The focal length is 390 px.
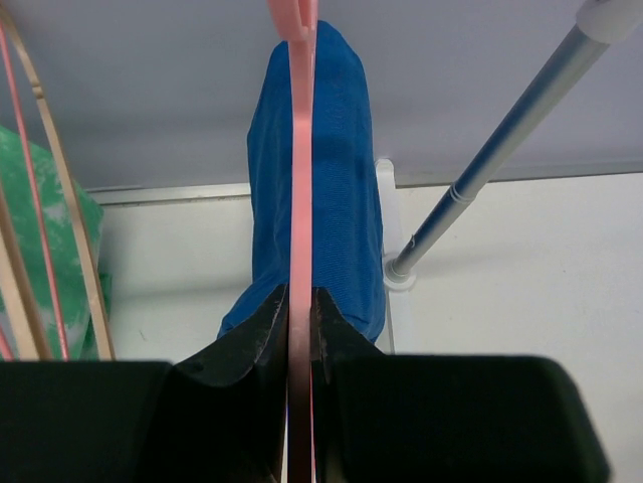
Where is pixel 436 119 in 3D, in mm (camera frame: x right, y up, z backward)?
(164, 177, -540)

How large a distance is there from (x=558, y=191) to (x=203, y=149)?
22.99 inches

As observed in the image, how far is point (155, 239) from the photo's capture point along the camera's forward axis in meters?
0.563

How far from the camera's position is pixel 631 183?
0.688 meters

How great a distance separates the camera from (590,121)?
1.928ft

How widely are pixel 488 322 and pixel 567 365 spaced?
0.123 metres

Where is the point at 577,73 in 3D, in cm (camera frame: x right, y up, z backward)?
(13.7, 9.2, -20.4)

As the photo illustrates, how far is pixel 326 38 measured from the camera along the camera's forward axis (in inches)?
11.81

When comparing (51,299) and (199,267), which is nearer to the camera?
(51,299)

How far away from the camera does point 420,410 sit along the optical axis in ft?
0.102

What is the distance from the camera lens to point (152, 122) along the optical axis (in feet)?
1.555

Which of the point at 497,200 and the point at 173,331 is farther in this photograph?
the point at 497,200

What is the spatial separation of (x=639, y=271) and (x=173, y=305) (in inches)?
28.25

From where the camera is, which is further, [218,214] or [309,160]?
[218,214]

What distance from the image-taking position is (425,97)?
496 mm

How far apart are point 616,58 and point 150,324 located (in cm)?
67.3

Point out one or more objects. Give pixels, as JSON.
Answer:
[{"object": "hanger", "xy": [301, 201]}]

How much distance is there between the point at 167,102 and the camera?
0.447 metres
